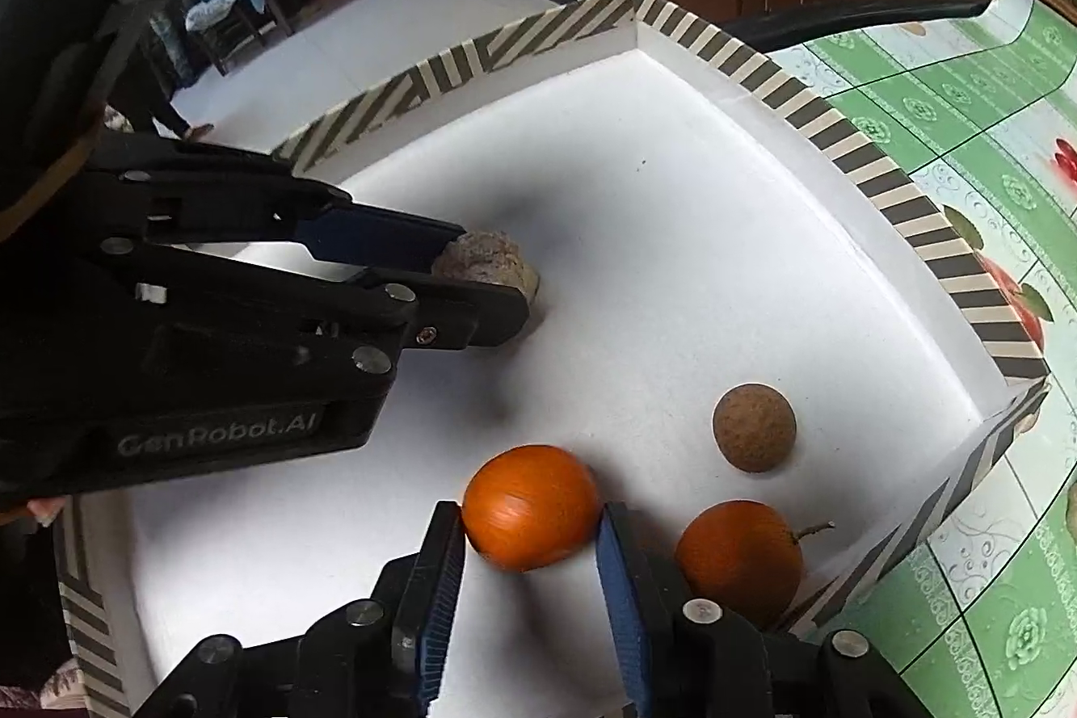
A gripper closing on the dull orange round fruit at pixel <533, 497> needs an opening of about 3cm.
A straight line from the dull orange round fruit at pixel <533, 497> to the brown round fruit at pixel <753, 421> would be 6cm long.
